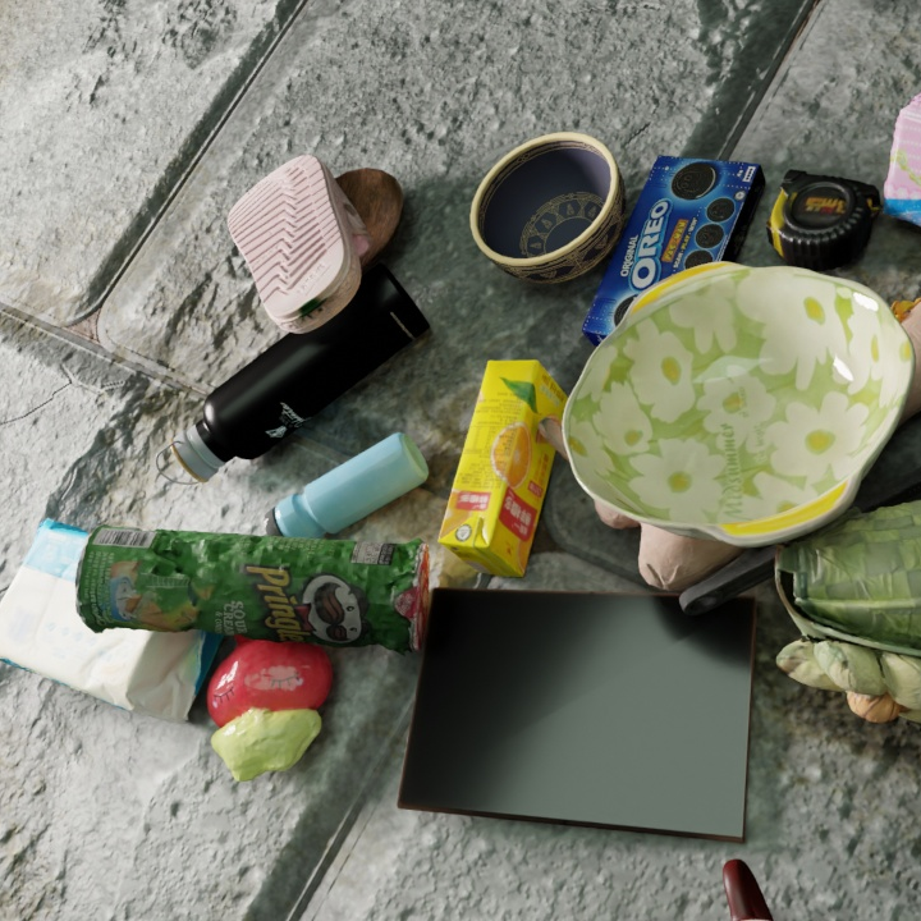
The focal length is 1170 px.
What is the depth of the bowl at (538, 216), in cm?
84.8
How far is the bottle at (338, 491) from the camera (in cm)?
83.5
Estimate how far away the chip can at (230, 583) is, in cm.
76.2
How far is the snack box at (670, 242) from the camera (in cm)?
81.7
